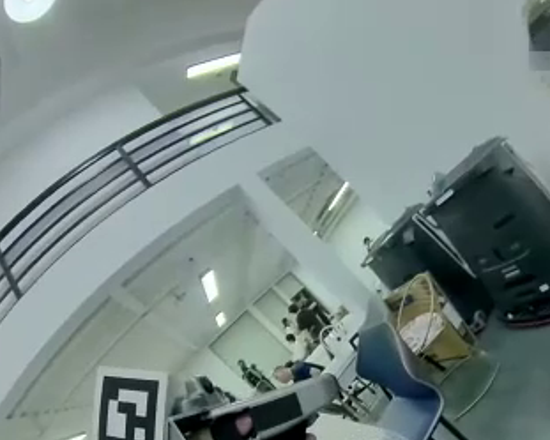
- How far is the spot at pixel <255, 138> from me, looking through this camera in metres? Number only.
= 3.06
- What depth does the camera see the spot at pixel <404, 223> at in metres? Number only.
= 1.84
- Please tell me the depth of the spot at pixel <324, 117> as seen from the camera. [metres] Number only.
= 2.73
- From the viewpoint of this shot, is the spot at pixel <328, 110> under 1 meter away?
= no
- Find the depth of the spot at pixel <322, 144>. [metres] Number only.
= 2.93
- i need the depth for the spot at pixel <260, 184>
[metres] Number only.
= 2.75
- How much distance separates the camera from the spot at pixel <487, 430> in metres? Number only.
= 0.71
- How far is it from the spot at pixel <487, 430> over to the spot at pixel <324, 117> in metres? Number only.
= 2.88
